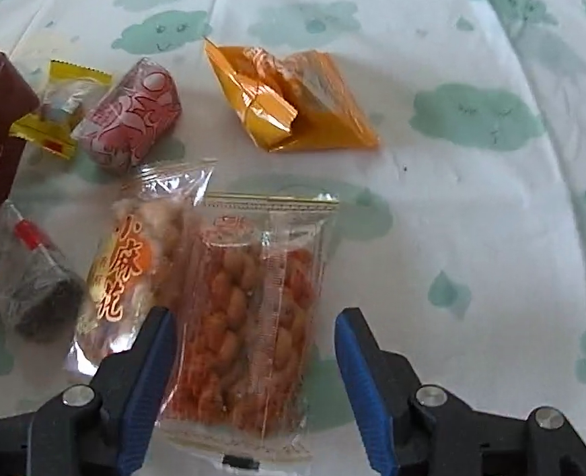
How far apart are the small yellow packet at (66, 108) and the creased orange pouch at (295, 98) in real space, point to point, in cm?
12.1 centimetres
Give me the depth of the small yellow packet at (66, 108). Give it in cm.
18.5 centimetres
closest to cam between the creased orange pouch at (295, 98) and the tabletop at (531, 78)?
the creased orange pouch
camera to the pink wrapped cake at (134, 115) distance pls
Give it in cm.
16.6 centimetres
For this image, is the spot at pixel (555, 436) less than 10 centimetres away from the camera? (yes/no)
yes
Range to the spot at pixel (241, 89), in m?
0.166 metres
